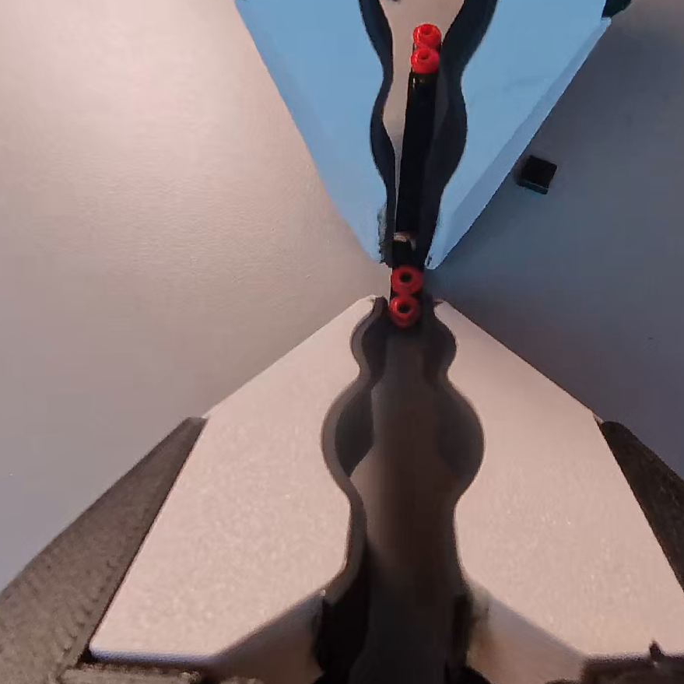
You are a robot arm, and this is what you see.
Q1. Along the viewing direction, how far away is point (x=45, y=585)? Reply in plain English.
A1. Point (x=45, y=585) has a depth from the camera of 74 millimetres.

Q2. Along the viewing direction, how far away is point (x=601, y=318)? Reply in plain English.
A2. Point (x=601, y=318) has a depth from the camera of 149 millimetres.

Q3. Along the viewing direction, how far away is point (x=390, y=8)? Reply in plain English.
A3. Point (x=390, y=8) has a depth from the camera of 186 millimetres.

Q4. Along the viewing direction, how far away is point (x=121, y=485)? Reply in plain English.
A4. Point (x=121, y=485) has a depth from the camera of 87 millimetres.

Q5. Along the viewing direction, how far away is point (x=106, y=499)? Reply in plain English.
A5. Point (x=106, y=499) has a depth from the camera of 85 millimetres.

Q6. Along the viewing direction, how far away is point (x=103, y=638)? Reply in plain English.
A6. Point (x=103, y=638) has a depth from the camera of 67 millimetres.

